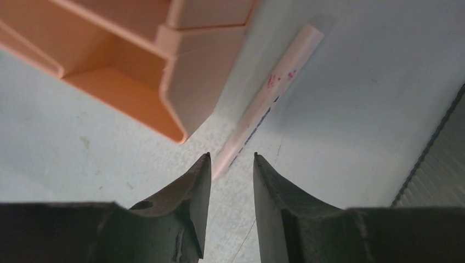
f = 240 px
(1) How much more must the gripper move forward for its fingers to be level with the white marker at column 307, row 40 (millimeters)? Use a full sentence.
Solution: To be level with the white marker at column 307, row 40, the gripper must still advance 41mm.
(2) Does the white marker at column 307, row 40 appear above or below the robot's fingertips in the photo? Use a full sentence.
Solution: The white marker at column 307, row 40 appears above the robot's fingertips in the photo.
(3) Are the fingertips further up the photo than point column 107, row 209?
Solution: Yes.
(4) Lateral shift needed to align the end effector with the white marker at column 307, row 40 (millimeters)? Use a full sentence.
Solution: Lining my fingers up with the white marker at column 307, row 40 takes a sideways move of 42mm right.
